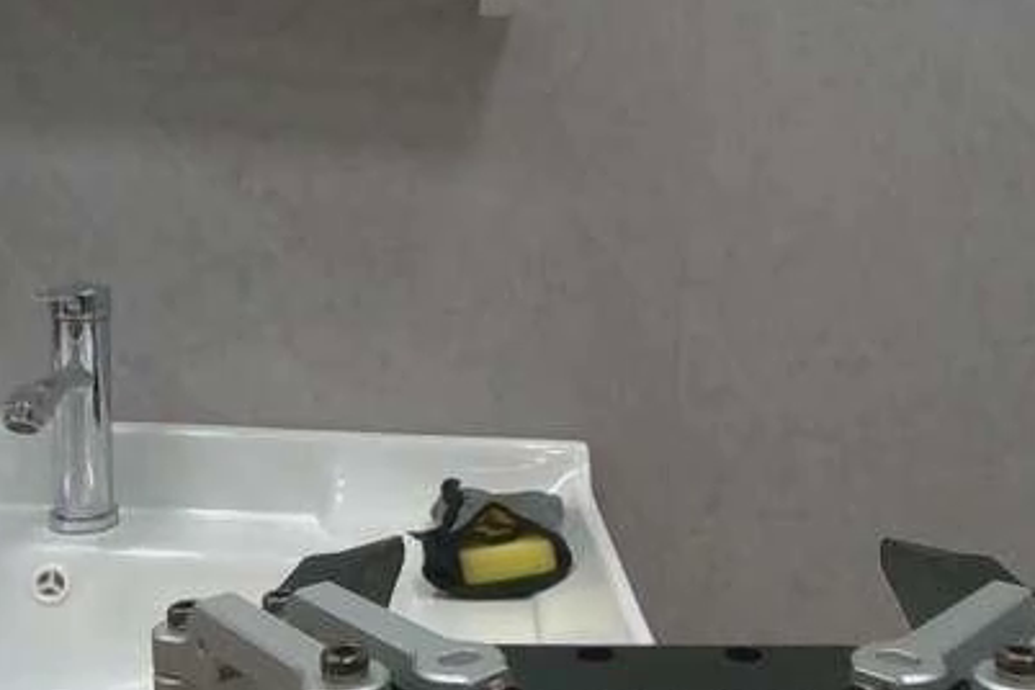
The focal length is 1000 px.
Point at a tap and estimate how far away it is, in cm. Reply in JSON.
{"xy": [68, 402], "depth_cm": 73.4}
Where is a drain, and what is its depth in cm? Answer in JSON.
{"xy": [50, 583], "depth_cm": 71.5}
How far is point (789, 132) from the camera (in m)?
0.874
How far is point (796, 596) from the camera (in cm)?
92.4
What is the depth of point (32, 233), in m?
0.803
